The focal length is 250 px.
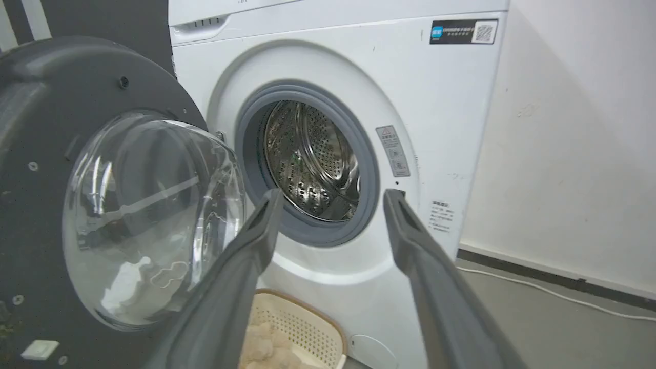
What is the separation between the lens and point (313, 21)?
34.5cm

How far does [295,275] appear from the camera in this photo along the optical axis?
583 mm

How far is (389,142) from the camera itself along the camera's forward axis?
0.369 metres

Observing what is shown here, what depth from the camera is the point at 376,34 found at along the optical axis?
30.9cm

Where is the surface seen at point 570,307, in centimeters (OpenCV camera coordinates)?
(73.7, 38.6, 72.0)

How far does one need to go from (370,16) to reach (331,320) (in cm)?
57.8

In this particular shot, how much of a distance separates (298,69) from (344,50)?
0.094m

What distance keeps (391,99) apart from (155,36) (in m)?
0.486

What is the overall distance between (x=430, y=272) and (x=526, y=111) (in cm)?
82.5

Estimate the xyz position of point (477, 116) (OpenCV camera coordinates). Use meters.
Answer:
(0.172, -0.073, 0.286)

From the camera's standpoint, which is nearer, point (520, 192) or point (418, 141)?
point (418, 141)

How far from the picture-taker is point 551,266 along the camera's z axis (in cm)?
78.2

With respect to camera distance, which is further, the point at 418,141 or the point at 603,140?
the point at 603,140

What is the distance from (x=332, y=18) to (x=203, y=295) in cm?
36.3

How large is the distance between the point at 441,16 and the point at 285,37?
0.218 meters

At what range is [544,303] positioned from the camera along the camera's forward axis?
2.435ft

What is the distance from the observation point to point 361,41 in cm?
32.2

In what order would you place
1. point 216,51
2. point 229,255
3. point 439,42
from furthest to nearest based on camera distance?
point 216,51
point 439,42
point 229,255

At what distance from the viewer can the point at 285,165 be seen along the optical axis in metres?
0.676

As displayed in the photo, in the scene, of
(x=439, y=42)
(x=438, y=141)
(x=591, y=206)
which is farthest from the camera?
(x=591, y=206)

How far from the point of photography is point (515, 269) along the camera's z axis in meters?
0.842

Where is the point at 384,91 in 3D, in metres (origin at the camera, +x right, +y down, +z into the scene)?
(0.075, -0.116, 0.330)
